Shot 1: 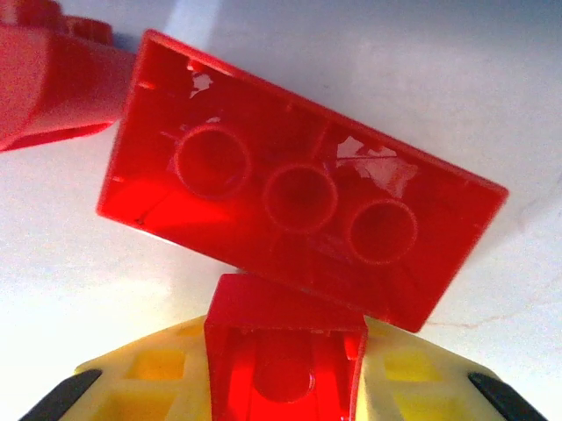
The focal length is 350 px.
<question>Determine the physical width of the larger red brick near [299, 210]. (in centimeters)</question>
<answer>3.2</answer>
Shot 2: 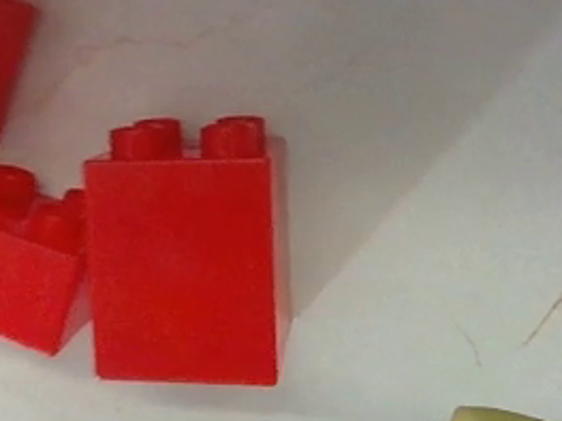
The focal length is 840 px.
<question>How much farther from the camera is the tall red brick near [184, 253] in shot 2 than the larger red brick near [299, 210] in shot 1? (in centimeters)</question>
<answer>7.6</answer>
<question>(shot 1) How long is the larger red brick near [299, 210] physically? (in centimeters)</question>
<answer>6.7</answer>
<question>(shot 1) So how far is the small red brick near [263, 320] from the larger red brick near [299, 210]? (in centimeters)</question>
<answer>2.3</answer>
